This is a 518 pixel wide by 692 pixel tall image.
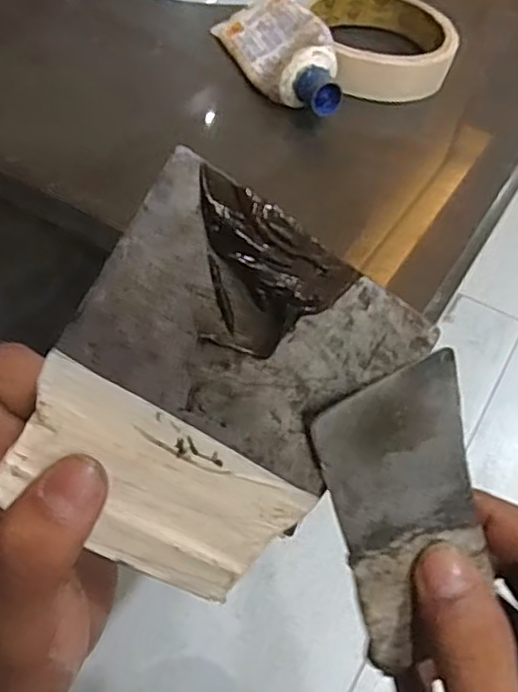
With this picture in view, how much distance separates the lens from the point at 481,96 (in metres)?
0.372

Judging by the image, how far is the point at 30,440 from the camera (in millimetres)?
171

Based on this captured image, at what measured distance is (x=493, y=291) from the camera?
161.2 cm

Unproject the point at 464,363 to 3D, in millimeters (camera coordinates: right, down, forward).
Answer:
(424, 40, 1413)

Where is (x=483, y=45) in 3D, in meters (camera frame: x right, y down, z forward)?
(0.132, -0.178, 0.418)

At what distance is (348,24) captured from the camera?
406mm

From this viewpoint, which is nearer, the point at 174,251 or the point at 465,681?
the point at 174,251

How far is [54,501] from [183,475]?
3.7cm

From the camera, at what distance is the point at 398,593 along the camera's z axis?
0.206 m

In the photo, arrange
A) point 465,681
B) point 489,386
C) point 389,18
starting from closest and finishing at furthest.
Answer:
point 465,681, point 389,18, point 489,386

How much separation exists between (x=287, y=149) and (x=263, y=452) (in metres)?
0.178

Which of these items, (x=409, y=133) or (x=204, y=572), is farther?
(x=409, y=133)

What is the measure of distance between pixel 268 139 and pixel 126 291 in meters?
0.180

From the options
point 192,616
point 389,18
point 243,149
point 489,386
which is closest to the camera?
point 243,149

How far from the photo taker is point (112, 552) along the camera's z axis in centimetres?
18.6

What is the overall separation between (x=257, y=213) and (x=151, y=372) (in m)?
0.049

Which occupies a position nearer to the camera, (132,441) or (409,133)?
(132,441)

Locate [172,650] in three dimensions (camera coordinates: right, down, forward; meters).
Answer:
(-0.129, 0.449, 0.927)

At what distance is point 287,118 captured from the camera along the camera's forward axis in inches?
13.19

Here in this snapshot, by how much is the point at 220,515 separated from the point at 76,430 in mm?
50

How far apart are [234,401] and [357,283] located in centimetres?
4.5

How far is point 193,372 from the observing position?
0.173 m

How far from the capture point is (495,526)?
0.208 meters
